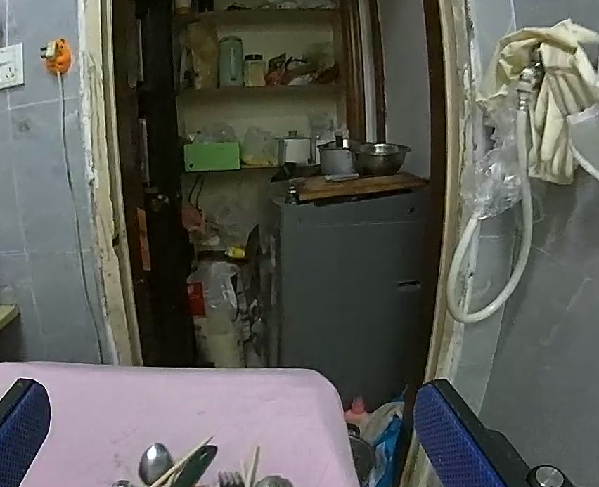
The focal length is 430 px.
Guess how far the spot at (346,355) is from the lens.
Approximately 132.1 cm.
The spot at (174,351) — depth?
Approximately 171.5 cm.
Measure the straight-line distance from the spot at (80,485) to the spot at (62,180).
Approximately 58.3 cm.
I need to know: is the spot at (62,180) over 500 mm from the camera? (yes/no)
Yes.
